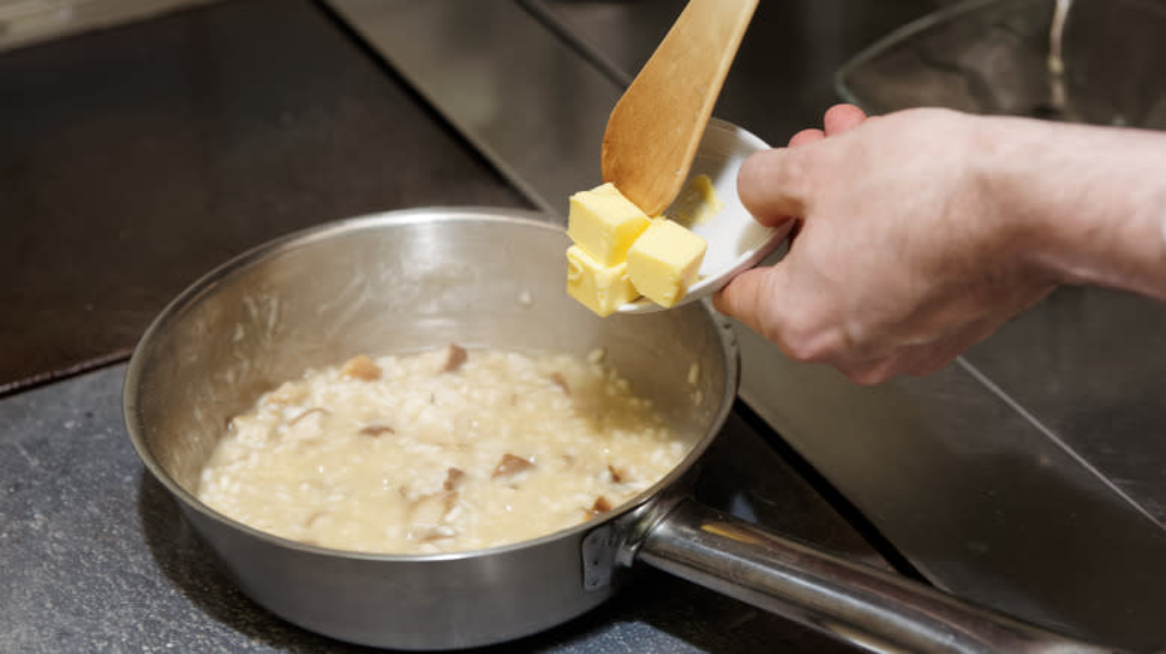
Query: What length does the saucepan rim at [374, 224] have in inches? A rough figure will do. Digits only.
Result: 10
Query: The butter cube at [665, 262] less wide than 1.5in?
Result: yes
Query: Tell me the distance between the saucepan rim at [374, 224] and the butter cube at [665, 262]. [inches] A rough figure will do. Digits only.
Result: 8
